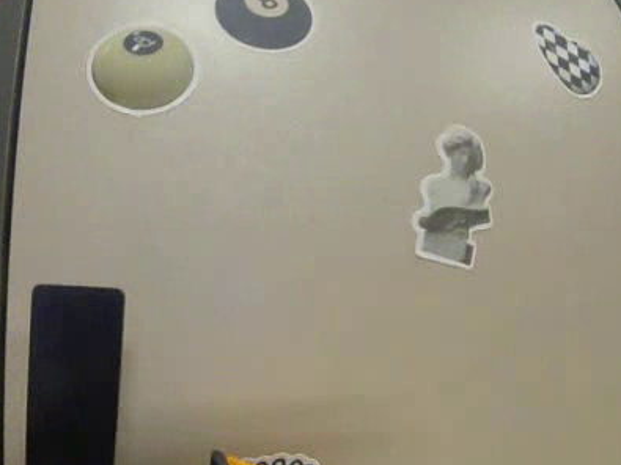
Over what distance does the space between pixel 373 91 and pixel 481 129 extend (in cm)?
5.4

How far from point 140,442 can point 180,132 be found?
0.132 meters

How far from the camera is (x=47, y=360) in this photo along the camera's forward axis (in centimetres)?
15.1

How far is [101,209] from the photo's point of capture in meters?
0.171

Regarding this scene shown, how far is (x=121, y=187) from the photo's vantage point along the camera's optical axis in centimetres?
17.5

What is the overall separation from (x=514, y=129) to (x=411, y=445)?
158 mm

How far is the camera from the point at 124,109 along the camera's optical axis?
0.594 feet

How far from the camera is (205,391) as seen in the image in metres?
0.168

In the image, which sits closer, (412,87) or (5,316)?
(5,316)

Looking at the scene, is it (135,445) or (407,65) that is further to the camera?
(407,65)

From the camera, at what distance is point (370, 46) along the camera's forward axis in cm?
21.4

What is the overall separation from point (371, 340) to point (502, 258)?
0.237 feet

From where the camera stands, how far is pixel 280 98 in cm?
19.8

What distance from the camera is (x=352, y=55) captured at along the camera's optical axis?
211 mm

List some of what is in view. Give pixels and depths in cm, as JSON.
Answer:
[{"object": "flat beige cabinet door", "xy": [340, 307], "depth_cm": 18.7}]

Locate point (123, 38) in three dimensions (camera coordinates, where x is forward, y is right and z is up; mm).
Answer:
(188, -71, 94)

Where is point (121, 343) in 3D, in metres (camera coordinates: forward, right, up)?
(0.161, -0.064, -0.044)
